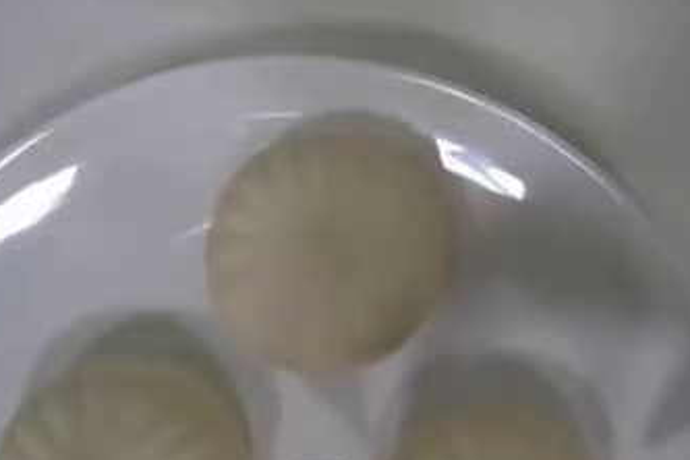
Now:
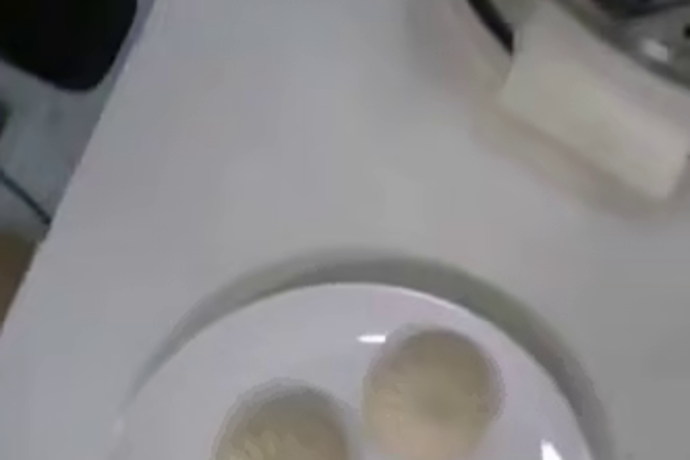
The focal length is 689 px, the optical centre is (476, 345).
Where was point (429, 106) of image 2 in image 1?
out of view
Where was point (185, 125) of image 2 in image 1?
out of view
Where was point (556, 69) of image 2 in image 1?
out of view
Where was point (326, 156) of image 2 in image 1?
out of view
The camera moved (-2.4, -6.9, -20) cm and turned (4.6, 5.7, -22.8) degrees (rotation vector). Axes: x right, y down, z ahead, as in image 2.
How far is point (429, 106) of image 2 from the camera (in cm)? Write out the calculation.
Same point in image 1: out of view, so can't triangulate
Depth ≈ 44.8 cm
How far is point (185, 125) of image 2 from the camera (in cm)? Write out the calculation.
Same point in image 1: out of view, so can't triangulate
Depth ≈ 42.2 cm
